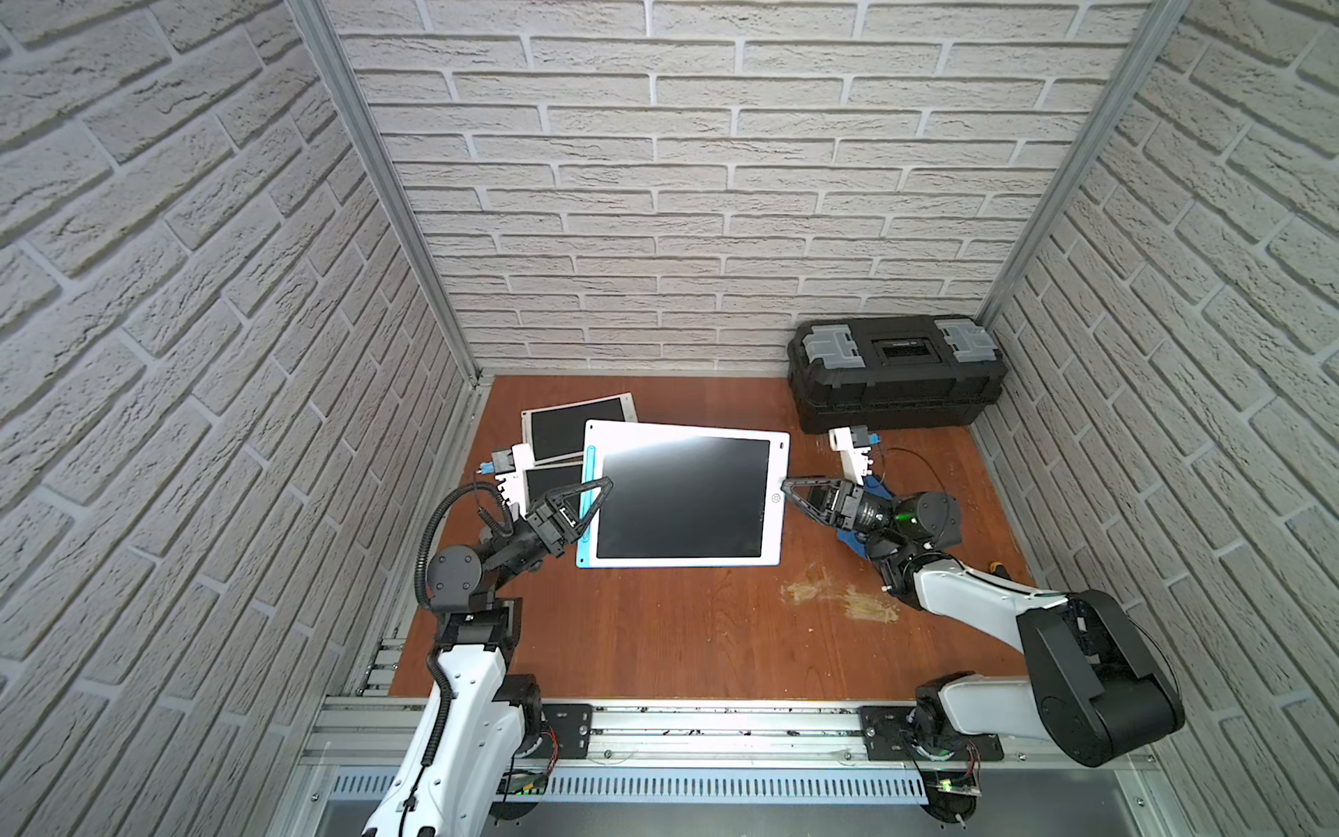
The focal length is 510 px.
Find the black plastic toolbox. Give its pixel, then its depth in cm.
(909, 372), 103.0 cm
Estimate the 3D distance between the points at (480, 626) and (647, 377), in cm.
77.2
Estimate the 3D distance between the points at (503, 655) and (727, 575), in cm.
44.1
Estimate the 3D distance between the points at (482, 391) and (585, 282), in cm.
38.5
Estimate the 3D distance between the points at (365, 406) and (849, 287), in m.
0.964
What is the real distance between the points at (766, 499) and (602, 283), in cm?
62.9
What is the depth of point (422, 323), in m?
1.052
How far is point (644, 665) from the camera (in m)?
0.819
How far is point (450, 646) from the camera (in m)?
0.560
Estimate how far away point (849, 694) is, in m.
0.799
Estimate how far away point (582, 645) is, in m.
0.842
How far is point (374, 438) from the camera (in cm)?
88.6
